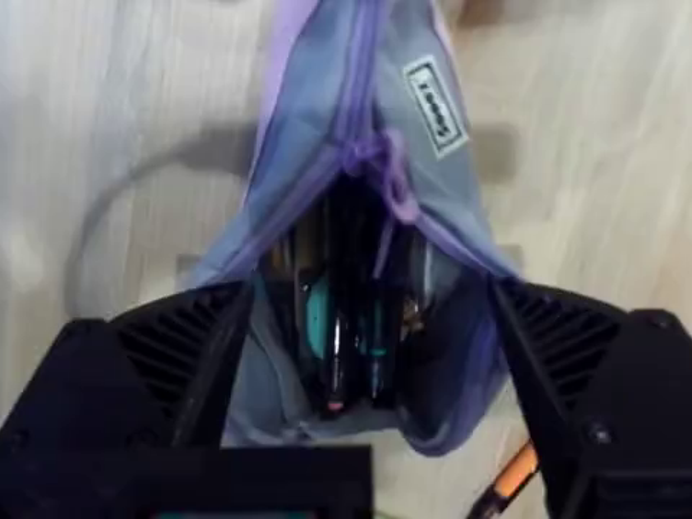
Question: Which of the two, the spot at x=521, y=457 or the spot at x=71, y=157, is further from the camera?
Answer: the spot at x=521, y=457

Question: From this vantage point, how far off is the spot at x=136, y=43?
Answer: 24.6 cm

Question: How far away from the viewer does the spot at x=9, y=64 sit?
Answer: 24.6 cm

Question: Range to the spot at x=12, y=69?
Answer: 24.7 cm

Question: I'd like to know the distance between the spot at x=648, y=117 and the spot at x=71, y=157.
Answer: 29.0 cm

Question: What's the distance from my viewpoint to the spot at x=297, y=375?
Answer: 25.6 cm

Question: Range to the spot at x=648, y=117?
Answer: 26.7 cm

